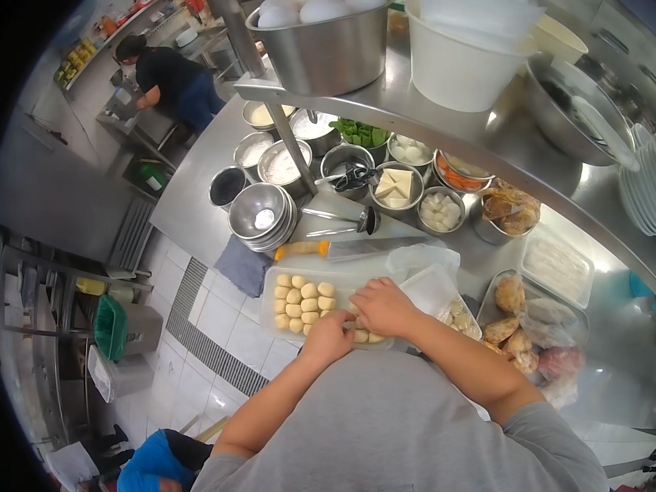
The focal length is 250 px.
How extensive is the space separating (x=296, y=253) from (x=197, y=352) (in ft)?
4.186

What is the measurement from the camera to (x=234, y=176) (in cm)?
69.1

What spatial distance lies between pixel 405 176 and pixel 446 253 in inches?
8.24

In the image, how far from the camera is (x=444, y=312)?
1.686 feet

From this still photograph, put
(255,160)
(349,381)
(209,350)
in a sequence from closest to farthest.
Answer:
(349,381), (255,160), (209,350)

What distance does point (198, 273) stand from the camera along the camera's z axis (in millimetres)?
1516

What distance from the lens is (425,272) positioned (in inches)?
21.77

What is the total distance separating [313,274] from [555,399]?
0.726 meters

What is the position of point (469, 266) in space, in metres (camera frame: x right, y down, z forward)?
(0.376, 0.053, 0.597)

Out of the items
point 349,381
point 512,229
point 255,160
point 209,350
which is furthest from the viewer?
point 209,350

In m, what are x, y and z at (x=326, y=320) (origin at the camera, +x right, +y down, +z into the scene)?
(-0.006, 0.142, 0.466)

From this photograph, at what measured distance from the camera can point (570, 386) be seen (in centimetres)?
33.4

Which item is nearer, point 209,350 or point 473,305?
point 473,305

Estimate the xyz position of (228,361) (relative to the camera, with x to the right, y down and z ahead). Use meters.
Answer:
(-0.618, 0.663, 1.309)

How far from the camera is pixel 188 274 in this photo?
4.970 feet

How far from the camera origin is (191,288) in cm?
150.2

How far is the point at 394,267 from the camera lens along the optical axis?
1.831ft

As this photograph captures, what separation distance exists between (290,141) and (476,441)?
55.3cm

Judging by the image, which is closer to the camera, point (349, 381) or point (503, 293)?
point (349, 381)

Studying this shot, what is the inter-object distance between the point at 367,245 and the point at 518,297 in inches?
15.54

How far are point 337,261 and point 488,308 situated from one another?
406mm

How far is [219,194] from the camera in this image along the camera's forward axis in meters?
0.690
